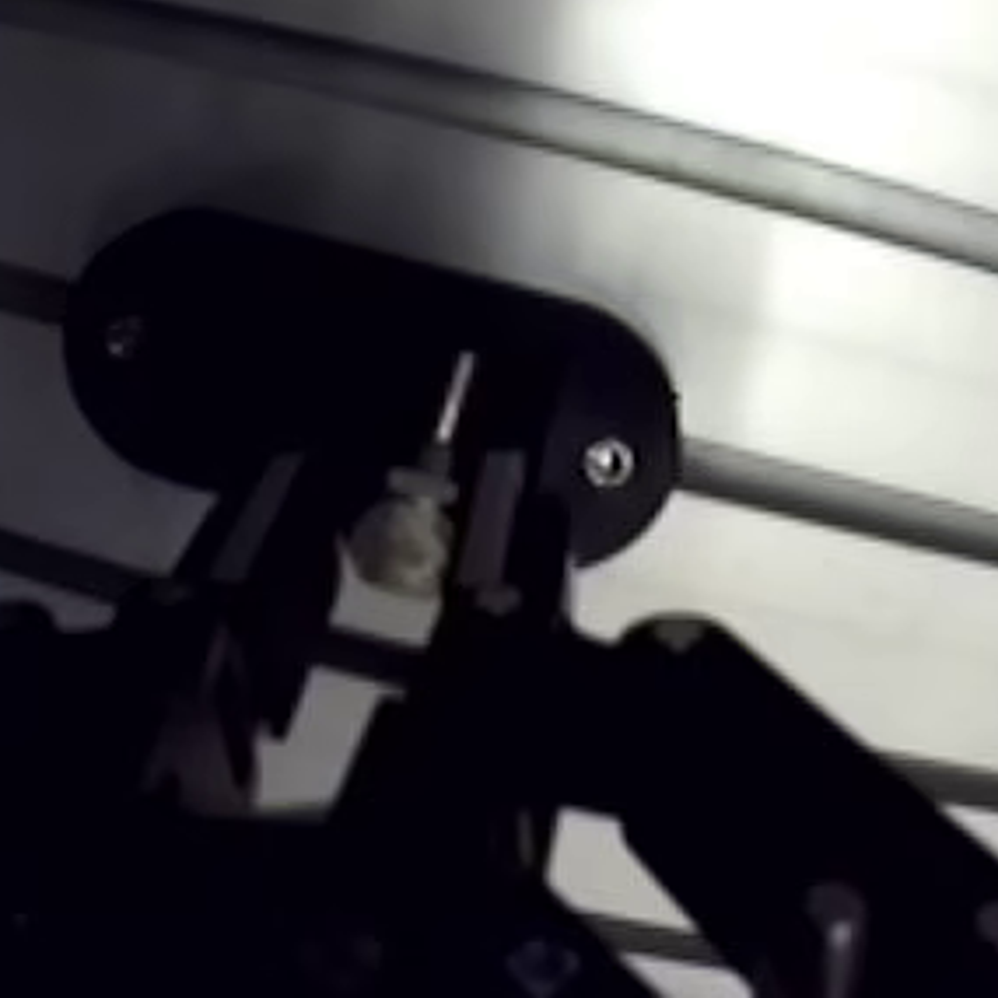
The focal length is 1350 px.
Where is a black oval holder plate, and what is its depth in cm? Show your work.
Position in the image: (267, 341)
Edges: (67, 315), (676, 467)
Span in pixels = √((676 - 67)² + (467 - 315)²) = 628 px
Physical span ≈ 10.4 cm
Depth = focal length · physical span / span in pixels = 1350 · 10.4 / 628 = 22.4 cm
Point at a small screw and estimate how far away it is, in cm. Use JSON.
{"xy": [611, 460], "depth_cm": 21.7}
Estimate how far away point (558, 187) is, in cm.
21.4
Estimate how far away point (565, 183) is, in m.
0.214
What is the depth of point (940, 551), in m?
0.232
